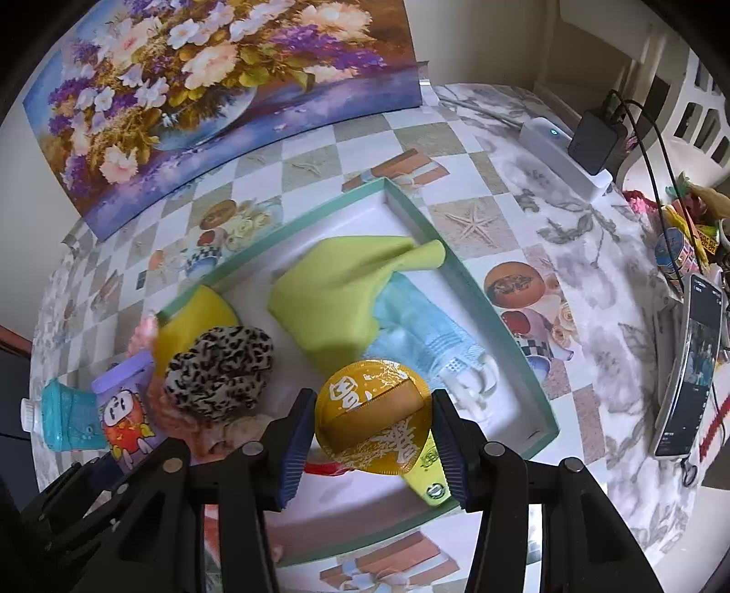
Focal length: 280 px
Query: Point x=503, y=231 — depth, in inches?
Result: 8.3 in.
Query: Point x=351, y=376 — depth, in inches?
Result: 4.5 in.
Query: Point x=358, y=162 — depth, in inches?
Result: 10.0 in.
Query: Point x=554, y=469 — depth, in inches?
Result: 2.6 in.
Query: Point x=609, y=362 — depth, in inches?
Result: 6.4 in.
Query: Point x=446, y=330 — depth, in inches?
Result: 6.4 in.
